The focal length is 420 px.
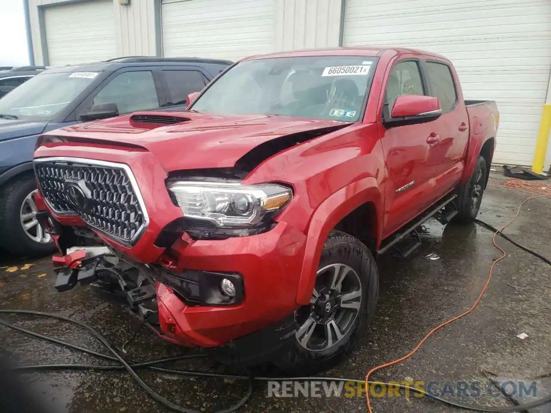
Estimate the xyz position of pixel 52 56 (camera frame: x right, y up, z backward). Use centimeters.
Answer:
(-854, 574, -1605)

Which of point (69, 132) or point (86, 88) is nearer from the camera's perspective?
point (69, 132)

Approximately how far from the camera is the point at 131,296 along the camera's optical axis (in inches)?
80.3

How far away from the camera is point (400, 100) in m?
2.69

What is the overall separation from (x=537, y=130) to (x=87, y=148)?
9.55 metres

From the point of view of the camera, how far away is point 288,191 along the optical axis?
191cm

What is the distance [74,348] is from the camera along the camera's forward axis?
264 cm

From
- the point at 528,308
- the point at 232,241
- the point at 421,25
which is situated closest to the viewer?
the point at 232,241

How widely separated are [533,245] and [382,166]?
3026mm

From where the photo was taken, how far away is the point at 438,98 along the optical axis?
3.95m

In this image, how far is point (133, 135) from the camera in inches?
81.8

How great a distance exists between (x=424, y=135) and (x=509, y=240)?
2.17m

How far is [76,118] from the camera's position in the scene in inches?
167

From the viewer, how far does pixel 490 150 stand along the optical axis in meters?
5.46

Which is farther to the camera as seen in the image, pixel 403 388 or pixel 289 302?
pixel 403 388

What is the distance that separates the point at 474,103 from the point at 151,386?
502 centimetres

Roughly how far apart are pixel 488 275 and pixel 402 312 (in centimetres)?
120

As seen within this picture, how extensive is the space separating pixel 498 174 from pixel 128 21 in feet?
38.0

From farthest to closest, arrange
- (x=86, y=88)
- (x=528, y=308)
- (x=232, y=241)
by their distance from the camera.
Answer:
1. (x=86, y=88)
2. (x=528, y=308)
3. (x=232, y=241)

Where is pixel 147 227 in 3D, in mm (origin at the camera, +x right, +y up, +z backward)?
(-534, -87, -1755)

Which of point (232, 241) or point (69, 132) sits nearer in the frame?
point (232, 241)

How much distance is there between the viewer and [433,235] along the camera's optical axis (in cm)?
502

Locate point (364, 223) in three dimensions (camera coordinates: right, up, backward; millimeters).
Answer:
(574, -110, -2707)
